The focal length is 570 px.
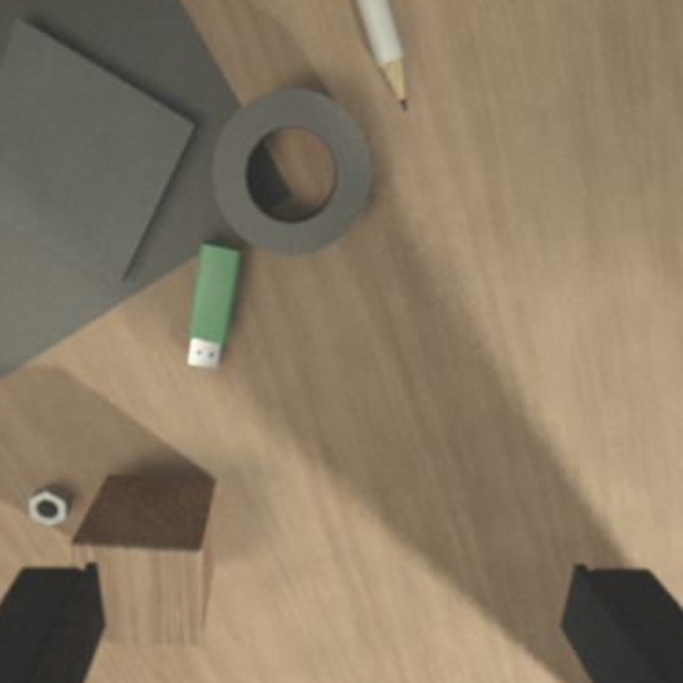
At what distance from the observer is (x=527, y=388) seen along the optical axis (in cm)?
25.5

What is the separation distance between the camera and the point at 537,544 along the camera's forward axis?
283mm

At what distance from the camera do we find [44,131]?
0.198 metres

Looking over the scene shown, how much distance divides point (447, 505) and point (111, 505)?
0.153m

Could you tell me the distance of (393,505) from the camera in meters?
0.270

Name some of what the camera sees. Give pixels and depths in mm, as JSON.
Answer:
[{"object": "block", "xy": [151, 557], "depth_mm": 209}, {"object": "nut", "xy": [48, 511], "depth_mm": 252}, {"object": "plug", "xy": [213, 302], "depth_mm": 220}]

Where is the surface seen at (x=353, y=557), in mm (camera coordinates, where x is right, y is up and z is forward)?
(6, -106, 278)

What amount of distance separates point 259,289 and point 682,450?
0.204 metres

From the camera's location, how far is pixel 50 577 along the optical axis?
0.091 metres

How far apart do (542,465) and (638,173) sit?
0.418 ft

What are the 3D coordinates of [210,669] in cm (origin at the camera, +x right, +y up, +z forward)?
(-7.1, -17.8, 29.5)

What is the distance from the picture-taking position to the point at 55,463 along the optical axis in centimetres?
24.8

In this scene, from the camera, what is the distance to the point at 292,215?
0.222 metres

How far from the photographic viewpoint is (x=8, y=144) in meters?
0.198

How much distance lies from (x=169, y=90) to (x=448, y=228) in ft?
0.379
